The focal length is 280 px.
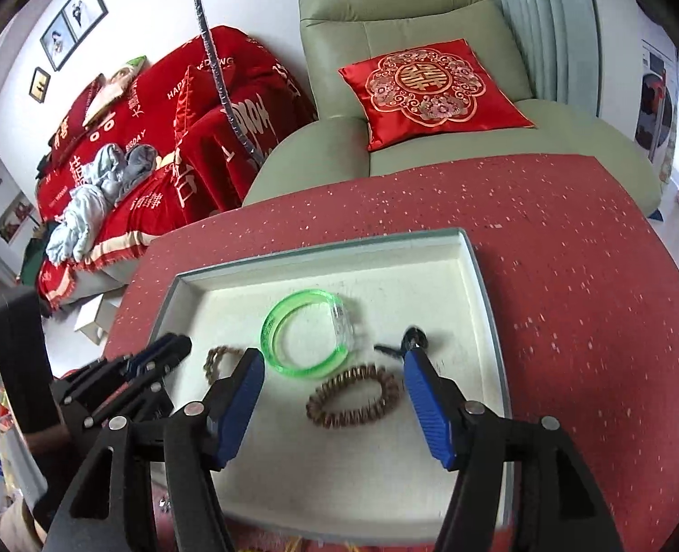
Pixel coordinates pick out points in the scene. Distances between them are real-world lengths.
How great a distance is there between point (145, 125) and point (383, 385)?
159.6cm

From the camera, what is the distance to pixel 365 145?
635mm

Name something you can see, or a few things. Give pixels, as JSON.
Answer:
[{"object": "beaded bracelet", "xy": [327, 411]}, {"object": "green bangle", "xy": [273, 332]}]

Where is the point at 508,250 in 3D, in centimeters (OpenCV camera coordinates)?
(15.3, -2.4, 21.9)

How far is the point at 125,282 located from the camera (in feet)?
3.626

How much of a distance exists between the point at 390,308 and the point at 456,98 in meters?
0.583

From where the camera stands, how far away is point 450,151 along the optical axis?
486mm

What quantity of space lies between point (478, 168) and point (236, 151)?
0.571 metres

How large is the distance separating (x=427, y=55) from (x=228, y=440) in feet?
2.844

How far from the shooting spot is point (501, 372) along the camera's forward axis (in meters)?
0.132

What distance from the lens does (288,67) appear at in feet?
3.514

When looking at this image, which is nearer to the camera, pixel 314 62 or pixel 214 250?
pixel 214 250

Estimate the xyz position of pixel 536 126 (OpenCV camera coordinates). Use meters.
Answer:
(0.475, -0.362, 0.471)

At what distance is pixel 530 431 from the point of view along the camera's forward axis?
0.063m

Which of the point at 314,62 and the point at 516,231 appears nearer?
the point at 516,231

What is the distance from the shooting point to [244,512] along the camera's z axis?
0.139 metres

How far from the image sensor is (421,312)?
20.6 cm

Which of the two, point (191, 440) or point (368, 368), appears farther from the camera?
point (368, 368)
